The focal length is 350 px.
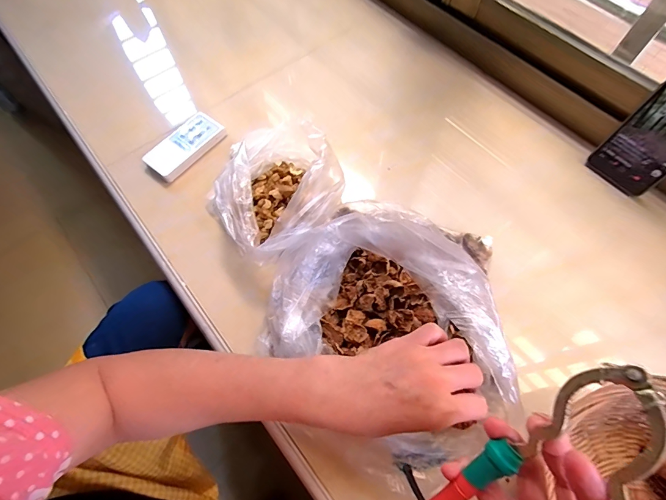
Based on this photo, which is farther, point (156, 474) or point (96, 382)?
point (156, 474)

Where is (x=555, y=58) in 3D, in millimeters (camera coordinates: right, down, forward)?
(314, -269, 497)

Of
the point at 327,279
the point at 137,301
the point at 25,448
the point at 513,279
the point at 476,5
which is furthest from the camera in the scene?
the point at 476,5

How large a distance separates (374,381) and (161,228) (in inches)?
12.49

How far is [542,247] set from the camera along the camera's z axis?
1.395 ft

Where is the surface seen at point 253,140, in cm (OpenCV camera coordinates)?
(-9.5, -13.1, 42.1)

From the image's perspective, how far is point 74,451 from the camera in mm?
244

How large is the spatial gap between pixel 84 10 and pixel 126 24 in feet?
1.49

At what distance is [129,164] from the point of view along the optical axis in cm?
45.3

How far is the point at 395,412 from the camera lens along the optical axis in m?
0.26

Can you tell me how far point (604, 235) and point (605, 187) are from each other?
0.237 feet

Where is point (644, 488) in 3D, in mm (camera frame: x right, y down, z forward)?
(275, 211, 312)

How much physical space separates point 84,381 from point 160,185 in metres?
0.26

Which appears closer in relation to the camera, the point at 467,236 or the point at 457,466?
the point at 457,466

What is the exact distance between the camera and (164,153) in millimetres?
458

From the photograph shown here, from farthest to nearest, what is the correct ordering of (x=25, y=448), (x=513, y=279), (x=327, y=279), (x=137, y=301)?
(x=137, y=301), (x=513, y=279), (x=327, y=279), (x=25, y=448)

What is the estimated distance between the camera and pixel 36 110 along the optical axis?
1035 mm

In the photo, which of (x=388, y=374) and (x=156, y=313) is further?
(x=156, y=313)

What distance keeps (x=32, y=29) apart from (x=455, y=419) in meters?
1.25

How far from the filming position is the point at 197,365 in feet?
0.95

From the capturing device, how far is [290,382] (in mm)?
267

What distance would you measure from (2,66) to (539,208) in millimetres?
1204

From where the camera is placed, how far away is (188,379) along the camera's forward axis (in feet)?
0.91
